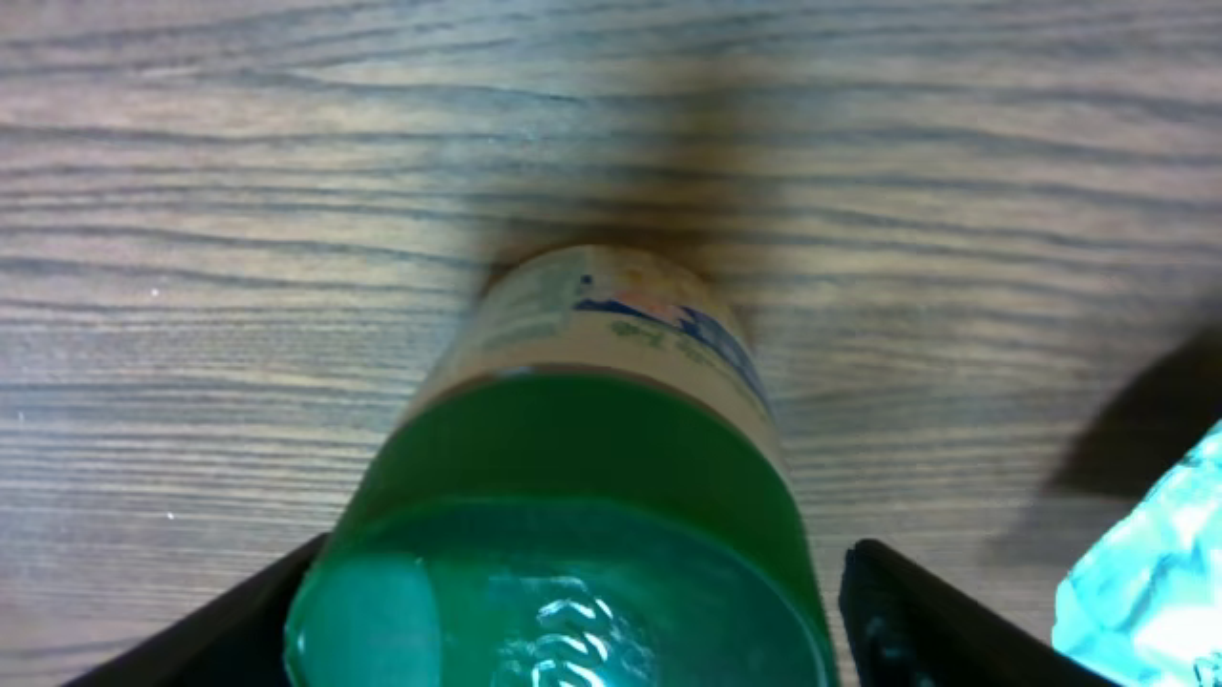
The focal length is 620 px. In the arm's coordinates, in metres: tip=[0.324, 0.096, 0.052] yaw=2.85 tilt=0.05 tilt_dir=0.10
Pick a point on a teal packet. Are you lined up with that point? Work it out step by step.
Teal packet: at (1165, 563)
Where the gripper would land: (617, 378)
Error right in the picture ≈ 0.114 m
Error up in the picture ≈ -0.023 m
Picture right, in the arm's axes = (cos(yaw), sin(yaw)) = (cos(2.85), sin(2.85)) = (-0.958, 0.287)
Picture up, in the arm's axes = (-sin(yaw), cos(yaw)) = (-0.287, -0.958)
Move = error right · picture right + error up · picture up = 0.114 · (-0.958, 0.287) + (-0.023) · (-0.287, -0.958) = (-0.103, 0.055) m
New position = tip + move = (0.324, 0.096) + (-0.103, 0.055) = (0.221, 0.151) m
Distance to move = √((-0.103)² + 0.055²) = 0.117 m
Lined up (within 0.02 m)? 0.117 ≥ 0.02, so no
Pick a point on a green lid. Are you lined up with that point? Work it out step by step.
Green lid: at (573, 516)
Where the gripper would land: (617, 378)
Error right in the picture ≈ -0.003 m
Error up in the picture ≈ 0.026 m, ignoring height (the point only appears below the landing spot because of the viewpoint)
Picture right, in the arm's axes = (cos(yaw), sin(yaw)) = (cos(2.85), sin(2.85)) = (-0.958, 0.287)
Picture up, in the arm's axes = (-sin(yaw), cos(yaw)) = (-0.287, -0.958)
Move = error right · picture right + error up · picture up = -0.003 · (-0.958, 0.287) + 0.026 · (-0.287, -0.958) = (-0.005, -0.026) m
New position = tip + move = (0.324, 0.096) + (-0.005, -0.026) = (0.319, 0.070) m
Distance to move = √((-0.005)² + (-0.026)²) = 0.026 m
Lined up (within 0.02 m)? 0.026 ≥ 0.02, so no
